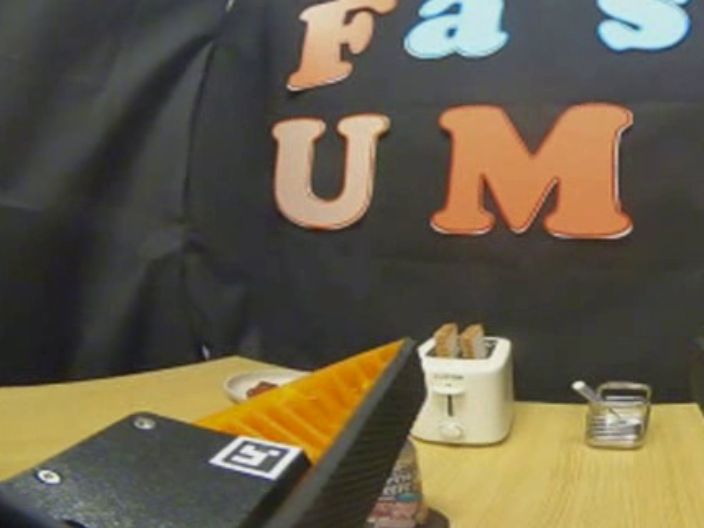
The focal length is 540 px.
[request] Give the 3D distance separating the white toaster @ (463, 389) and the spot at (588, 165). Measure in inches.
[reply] 21.4
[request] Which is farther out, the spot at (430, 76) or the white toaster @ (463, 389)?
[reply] spot at (430, 76)
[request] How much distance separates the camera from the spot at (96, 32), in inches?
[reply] 40.7
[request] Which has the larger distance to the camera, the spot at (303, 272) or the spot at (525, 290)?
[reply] spot at (303, 272)
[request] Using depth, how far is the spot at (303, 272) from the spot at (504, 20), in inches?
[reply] 31.2
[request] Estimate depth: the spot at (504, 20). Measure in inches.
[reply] 39.5
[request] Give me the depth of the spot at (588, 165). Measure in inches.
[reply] 36.5
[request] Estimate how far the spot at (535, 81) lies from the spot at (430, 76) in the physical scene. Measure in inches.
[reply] 9.4
